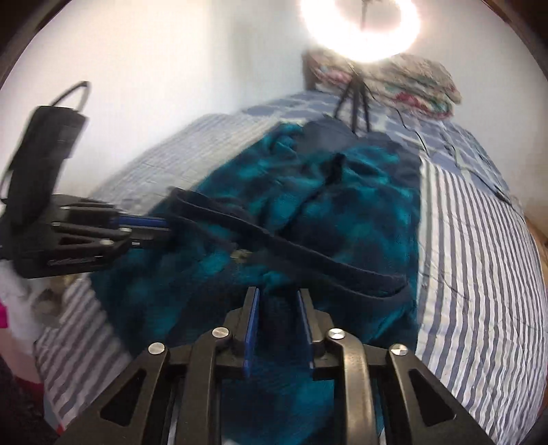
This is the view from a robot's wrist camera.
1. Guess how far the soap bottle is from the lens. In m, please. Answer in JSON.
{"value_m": null}
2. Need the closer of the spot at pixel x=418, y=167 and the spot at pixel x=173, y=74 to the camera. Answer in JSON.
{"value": "spot at pixel x=418, y=167"}
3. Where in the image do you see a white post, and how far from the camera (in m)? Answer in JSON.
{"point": null, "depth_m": null}
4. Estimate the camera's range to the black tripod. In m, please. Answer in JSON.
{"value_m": 0.397}
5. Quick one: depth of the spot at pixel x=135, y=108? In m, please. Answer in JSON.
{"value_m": 0.348}
